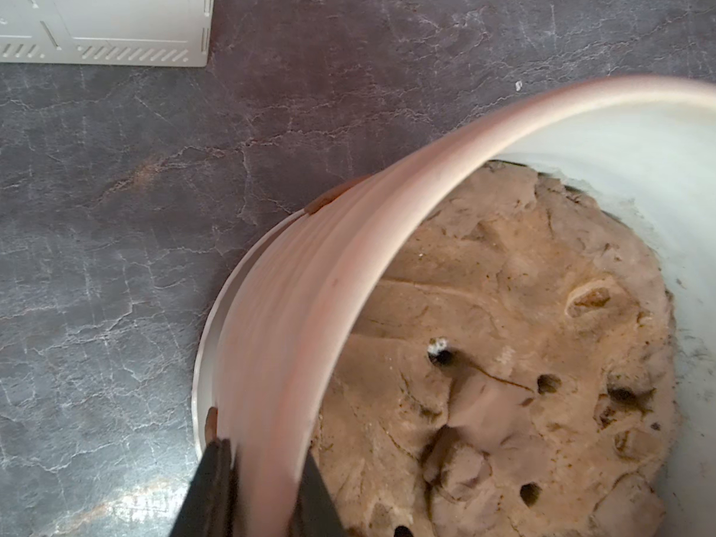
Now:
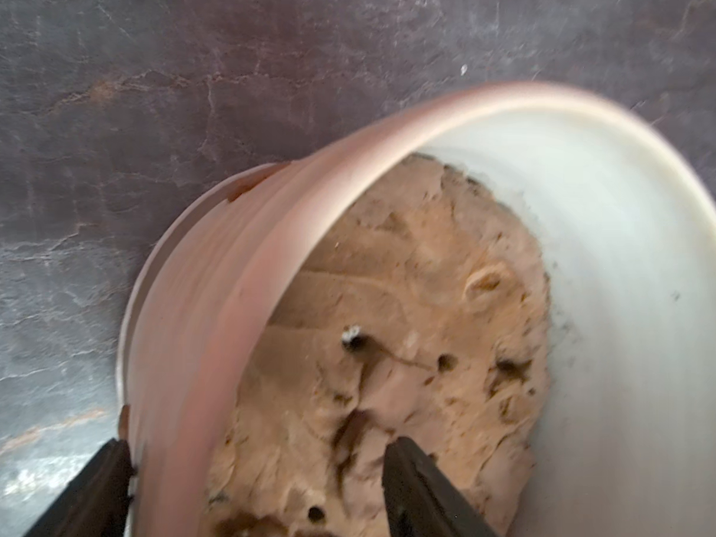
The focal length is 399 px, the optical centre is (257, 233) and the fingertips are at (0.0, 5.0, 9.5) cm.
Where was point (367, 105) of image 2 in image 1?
[411, 141]
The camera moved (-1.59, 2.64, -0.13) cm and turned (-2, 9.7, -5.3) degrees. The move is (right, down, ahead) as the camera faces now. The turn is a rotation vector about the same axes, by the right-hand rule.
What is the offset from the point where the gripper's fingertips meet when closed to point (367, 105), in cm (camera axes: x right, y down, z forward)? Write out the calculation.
Same point in image 1: (411, 141)
Lens distortion: small
Without the rotation = (411, 141) rotated by (2, -9.7, 5.3) degrees = (346, 142)
Shift in y = 142 - 105 = 37 px
Pixels from centre = 142 - 233 = -91 px
Depth = (focal length × move down - pixels from centre × move ahead) / shift = (399 × 2.64 - (-91) × (-0.13)) / 37 = (1053.36 - 11.83) / 37 = 1041.53 / 37 = 28.1 cm
Right of the camera ≈ 7.7 cm
Down from the camera ≈ -8.5 cm
Offset = (right, down, depth) - fingertips = (7.7, -8.5, 28.1) - (0.0, 5.0, 9.5) = (7.7, -13.5, 18.6) cm
Would the fingertips close on that exact spot? no
